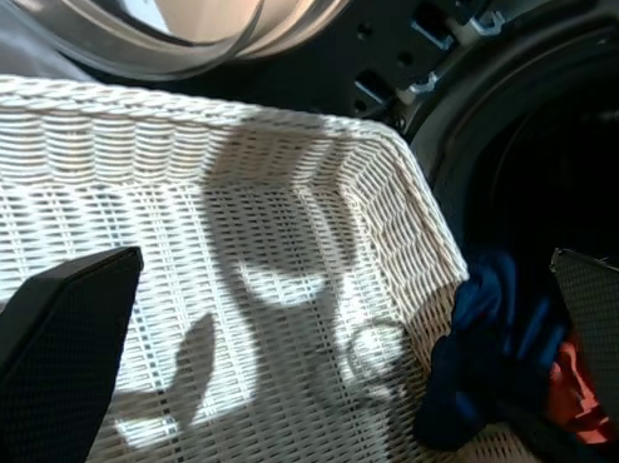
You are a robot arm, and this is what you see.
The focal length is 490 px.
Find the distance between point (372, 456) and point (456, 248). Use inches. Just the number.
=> 6.4
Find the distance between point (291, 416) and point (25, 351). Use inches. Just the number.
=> 10.3
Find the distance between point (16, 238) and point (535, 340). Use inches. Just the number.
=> 13.4
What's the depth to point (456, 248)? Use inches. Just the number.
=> 15.0
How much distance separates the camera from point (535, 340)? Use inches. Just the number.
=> 14.1
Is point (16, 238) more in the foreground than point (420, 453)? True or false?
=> true
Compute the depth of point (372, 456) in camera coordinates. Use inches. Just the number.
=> 13.1
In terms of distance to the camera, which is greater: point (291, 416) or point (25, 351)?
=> point (291, 416)
